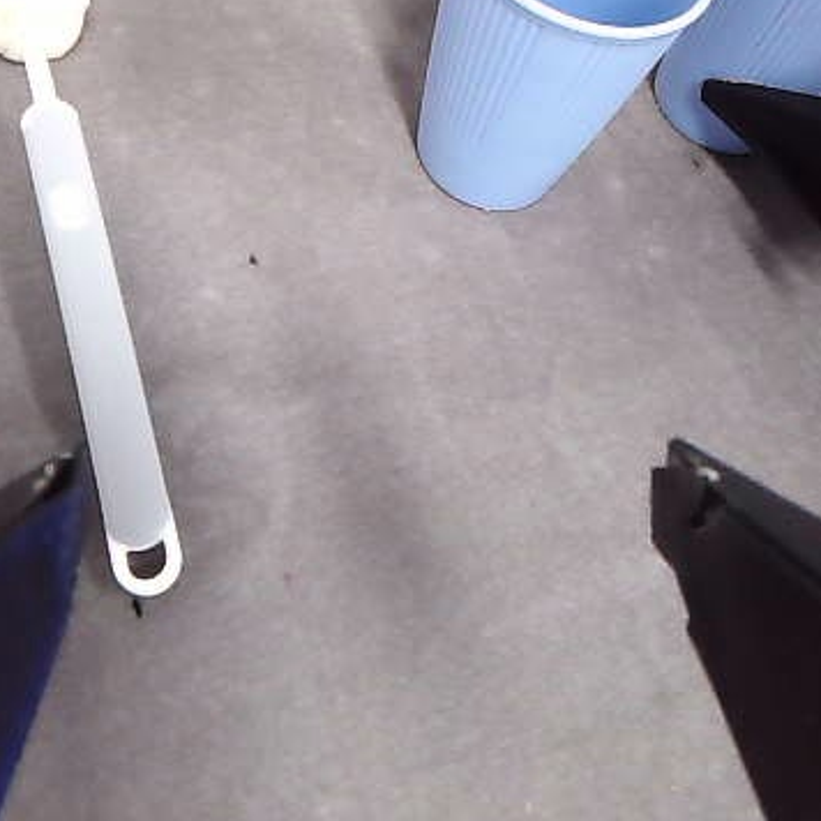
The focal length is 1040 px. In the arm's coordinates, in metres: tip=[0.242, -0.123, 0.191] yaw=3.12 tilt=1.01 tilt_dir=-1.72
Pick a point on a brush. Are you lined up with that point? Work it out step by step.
Brush: pixel (84, 294)
Spot straight below the gripper: (241, 769)
Error right in the picture ≈ -0.059 m
Error up in the picture ≈ 0.124 m
Picture right, in the arm's axes = (cos(yaw), sin(yaw)) = (cos(3.12), sin(3.12)) = (-1.000, 0.022)
Picture up, in the arm's axes = (-sin(yaw), cos(yaw)) = (-0.022, -1.000)
Move = error right × picture right + error up × picture up = -0.059 × (-1.000, 0.022) + 0.124 × (-0.022, -1.000) = (0.056, -0.125) m
Goal = tip + move = (0.242, -0.123) + (0.056, -0.125) = (0.298, -0.248) m
Length of the move = √(0.056² + (-0.125)²) = 0.137 m
Lined up (within 0.02 m)? 0.137 ≥ 0.02, so no
